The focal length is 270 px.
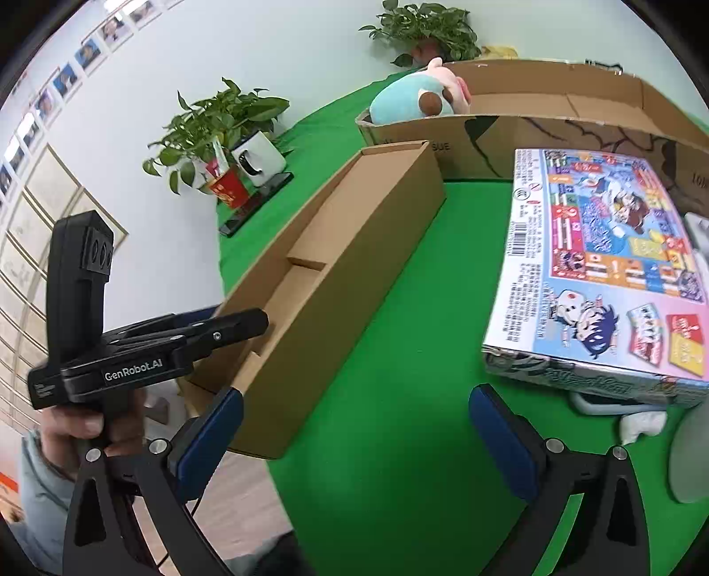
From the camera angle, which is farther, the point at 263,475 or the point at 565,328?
the point at 263,475

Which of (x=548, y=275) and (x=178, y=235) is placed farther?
(x=178, y=235)

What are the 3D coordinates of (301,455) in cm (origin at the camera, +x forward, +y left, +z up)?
(18.0, 3.7, -11.4)

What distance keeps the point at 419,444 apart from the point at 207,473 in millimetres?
125

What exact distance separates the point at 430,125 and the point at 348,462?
0.30 meters

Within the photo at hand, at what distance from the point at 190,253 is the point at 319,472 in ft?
3.96

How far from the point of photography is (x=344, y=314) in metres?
0.20

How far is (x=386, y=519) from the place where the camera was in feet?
0.41

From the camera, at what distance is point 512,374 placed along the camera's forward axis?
0.12 metres

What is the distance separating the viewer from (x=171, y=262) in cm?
105.8

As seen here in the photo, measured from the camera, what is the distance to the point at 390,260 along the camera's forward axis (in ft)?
0.72

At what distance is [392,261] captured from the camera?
0.731 feet

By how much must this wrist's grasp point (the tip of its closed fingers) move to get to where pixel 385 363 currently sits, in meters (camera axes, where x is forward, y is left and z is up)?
(0.066, -0.024, -0.008)

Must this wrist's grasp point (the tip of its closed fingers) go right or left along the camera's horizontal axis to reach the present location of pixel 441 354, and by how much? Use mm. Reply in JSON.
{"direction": "right", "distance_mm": 61}

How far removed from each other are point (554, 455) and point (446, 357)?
0.12 metres

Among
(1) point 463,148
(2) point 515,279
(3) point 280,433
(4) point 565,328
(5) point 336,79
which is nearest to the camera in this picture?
(4) point 565,328

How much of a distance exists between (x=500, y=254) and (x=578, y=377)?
0.435 ft

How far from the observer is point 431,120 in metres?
0.22

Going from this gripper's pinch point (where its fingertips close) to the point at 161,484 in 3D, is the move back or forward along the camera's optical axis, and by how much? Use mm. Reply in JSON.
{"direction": "back", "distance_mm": 83}

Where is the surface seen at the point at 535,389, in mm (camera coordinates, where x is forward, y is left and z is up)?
(132, -112, -52)

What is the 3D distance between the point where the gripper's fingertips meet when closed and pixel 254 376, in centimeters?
6.4

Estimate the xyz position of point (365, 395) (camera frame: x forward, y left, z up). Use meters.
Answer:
(0.188, -0.010, -0.066)

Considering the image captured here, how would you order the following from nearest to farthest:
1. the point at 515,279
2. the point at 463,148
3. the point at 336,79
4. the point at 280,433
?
the point at 515,279
the point at 280,433
the point at 463,148
the point at 336,79

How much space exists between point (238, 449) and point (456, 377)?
15.3 cm

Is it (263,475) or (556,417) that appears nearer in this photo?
(556,417)

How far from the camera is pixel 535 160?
167 mm

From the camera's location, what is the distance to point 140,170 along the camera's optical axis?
0.77 metres
